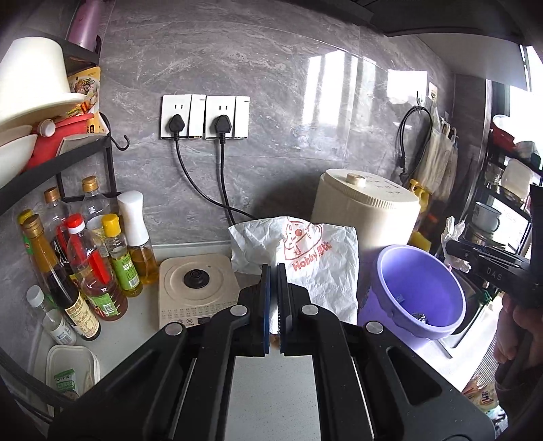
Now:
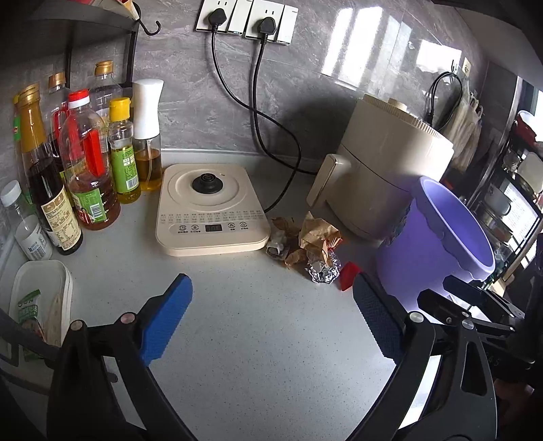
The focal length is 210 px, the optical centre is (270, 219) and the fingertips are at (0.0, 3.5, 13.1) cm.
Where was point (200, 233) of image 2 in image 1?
[193, 326]
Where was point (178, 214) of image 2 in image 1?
[175, 310]
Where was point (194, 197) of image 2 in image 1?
[186, 293]
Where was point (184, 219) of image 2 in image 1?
[180, 314]
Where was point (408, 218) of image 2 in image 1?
[368, 296]
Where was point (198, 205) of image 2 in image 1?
[190, 300]
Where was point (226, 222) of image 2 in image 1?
[214, 313]
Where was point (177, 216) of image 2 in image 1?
[174, 311]
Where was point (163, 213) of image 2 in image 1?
[163, 309]
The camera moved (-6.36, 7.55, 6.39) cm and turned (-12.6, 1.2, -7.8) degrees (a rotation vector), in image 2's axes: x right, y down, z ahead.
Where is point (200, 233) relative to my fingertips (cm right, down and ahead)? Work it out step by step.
In image 1: (193, 326)
Lens distortion: too large to triangulate
Depth ~ 28.5 cm
Right of the camera ~ -10.0 cm
Down from the camera ~ 2.1 cm
From the fingertips = (right, down, depth) - fingertips = (-10.0, 2.1, 28.5) - (0.0, 3.5, 13.1) = (-10.0, -1.4, 15.4) cm
Between the fingers? no
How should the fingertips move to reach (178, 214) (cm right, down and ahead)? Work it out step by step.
In image 1: (175, 310)
Lens distortion: too large to triangulate
Depth ~ 30.1 cm
Right of the camera ~ -14.2 cm
Down from the camera ~ -0.7 cm
From the fingertips = (right, down, depth) - fingertips = (-14.2, -0.7, 30.1) - (0.0, 3.5, 13.1) = (-14.2, -4.2, 17.0) cm
Between the fingers? no
